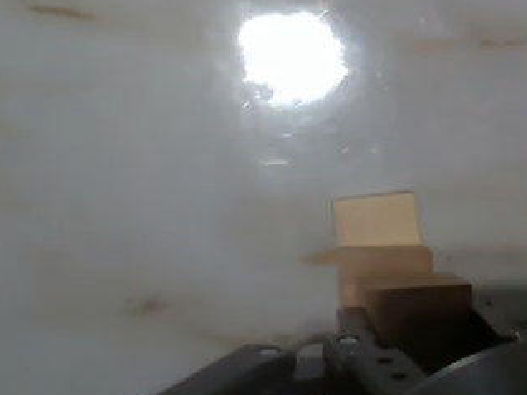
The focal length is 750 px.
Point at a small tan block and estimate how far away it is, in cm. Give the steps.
Position in the image: (375, 219)
Opposite edges: (335, 221), (416, 218)
Size in the image = sqrt((416 - 335)**2 + (221 - 218)**2) = 81 px
Actual size ~ 3.2 cm
Distance = focal length * actual size / size in the image = 750 * 3.2 / 81 = 29.6 cm
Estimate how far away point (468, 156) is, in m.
0.292
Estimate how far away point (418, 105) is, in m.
0.294
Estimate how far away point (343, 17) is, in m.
0.297
